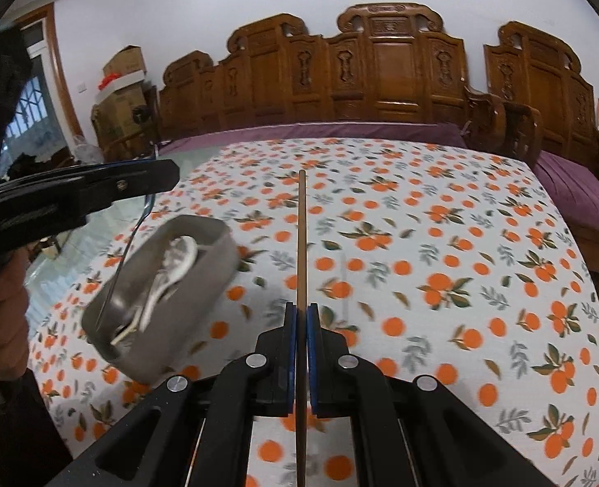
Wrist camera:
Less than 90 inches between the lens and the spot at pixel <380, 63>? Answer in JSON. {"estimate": true}
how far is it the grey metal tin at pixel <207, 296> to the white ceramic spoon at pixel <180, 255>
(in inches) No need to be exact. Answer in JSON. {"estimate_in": 3}
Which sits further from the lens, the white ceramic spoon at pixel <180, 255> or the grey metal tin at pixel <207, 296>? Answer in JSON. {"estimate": "white ceramic spoon"}
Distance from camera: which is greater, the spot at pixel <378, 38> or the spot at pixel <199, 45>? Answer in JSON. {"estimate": "spot at pixel <199, 45>"}
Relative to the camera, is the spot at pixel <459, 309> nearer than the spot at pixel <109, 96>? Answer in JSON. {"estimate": true}
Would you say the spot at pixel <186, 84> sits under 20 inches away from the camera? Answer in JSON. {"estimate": false}
